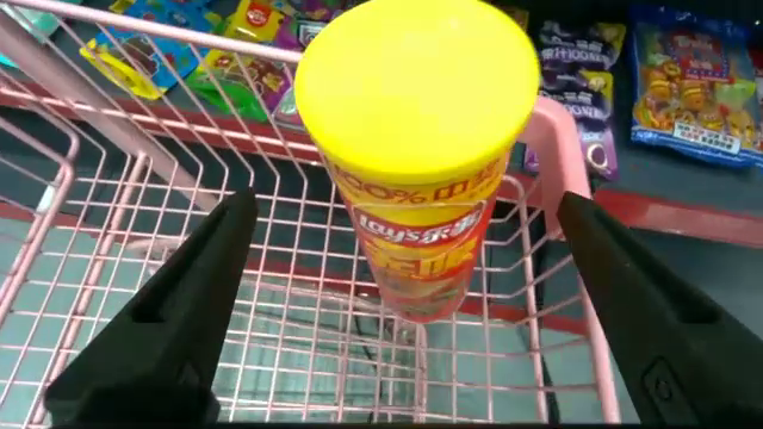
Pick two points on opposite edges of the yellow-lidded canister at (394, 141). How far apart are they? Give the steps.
Real size ≈ 6.7 cm
Edge pixels: (298, 107), (500, 180)
Apparent size = √((500 - 298)² + (180 - 107)²) = 215 px
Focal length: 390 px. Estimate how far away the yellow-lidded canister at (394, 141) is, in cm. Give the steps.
Distance from the camera = focal length × real size / apparent size = 390 × 6.7 / 215 = 12.2 cm
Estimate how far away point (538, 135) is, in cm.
22.7
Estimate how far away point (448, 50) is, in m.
0.11
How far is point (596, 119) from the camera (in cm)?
47.1
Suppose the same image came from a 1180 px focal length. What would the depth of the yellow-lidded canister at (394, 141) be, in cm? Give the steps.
Distance from the camera = focal length × real size / apparent size = 1180 × 6.7 / 215 = 36.8 cm
